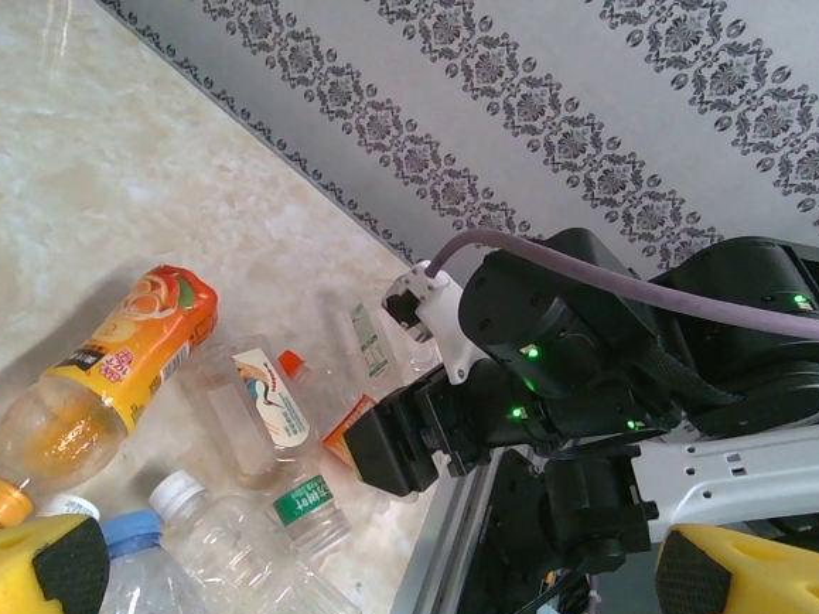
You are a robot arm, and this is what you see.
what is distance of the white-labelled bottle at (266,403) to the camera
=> 0.386 m
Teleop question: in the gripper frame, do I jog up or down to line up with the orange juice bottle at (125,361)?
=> down
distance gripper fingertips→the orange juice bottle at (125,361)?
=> 0.298 m
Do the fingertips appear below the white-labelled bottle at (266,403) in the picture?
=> yes
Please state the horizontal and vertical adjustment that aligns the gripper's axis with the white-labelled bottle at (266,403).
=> 0.079 m left, 0.135 m down
